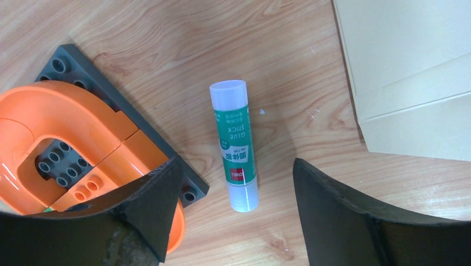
Distance from the fingertips to the orange toy: 4.2 inches.
Distance from the fingertips to the glue stick: 0.7 inches.
